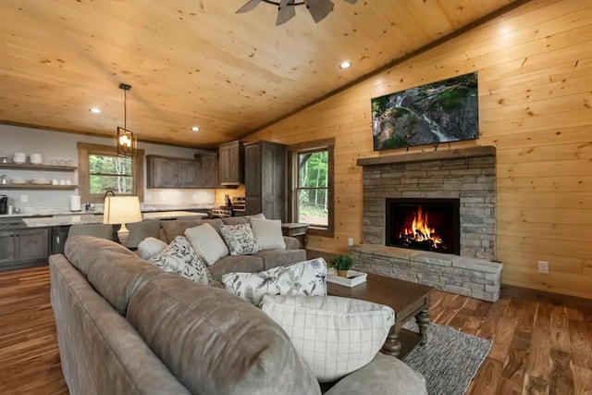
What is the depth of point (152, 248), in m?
2.18
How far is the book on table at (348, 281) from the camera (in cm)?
247.5
